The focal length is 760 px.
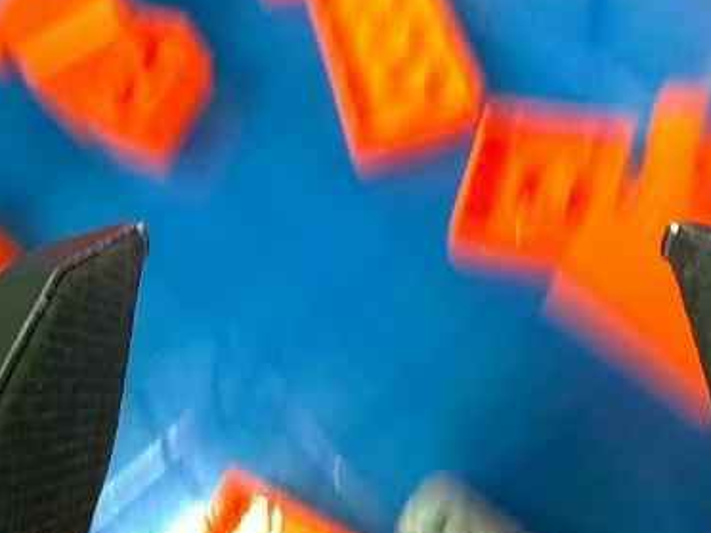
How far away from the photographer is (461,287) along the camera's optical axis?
0.524 feet

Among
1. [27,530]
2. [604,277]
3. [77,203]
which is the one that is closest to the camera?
[27,530]

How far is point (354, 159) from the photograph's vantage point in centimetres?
17.8

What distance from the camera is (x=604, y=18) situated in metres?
0.168

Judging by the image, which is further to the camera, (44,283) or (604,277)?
(604,277)

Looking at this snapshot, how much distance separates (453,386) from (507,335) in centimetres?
1.5

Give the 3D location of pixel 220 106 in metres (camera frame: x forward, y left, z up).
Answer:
(0.194, 0.035, 0.042)

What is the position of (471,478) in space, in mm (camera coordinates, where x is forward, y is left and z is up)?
(144, -21, -38)

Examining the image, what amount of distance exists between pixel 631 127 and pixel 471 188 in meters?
0.037

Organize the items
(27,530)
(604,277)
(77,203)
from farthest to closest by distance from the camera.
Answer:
(77,203), (604,277), (27,530)

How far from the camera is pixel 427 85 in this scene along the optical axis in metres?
0.171

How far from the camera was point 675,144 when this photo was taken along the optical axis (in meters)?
0.148

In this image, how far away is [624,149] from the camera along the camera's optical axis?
15.1 centimetres

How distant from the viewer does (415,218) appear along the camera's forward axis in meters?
0.169

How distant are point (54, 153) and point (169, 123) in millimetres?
40

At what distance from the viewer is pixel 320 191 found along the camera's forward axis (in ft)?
0.582

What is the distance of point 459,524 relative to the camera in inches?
5.00

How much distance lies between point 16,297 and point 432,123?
11.5 centimetres

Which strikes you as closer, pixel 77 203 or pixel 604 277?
pixel 604 277

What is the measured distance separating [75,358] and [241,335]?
0.306 ft

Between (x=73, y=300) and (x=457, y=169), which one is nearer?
(x=73, y=300)

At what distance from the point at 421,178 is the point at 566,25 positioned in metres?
0.049

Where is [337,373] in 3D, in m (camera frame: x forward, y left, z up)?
(0.159, 0.004, -0.022)
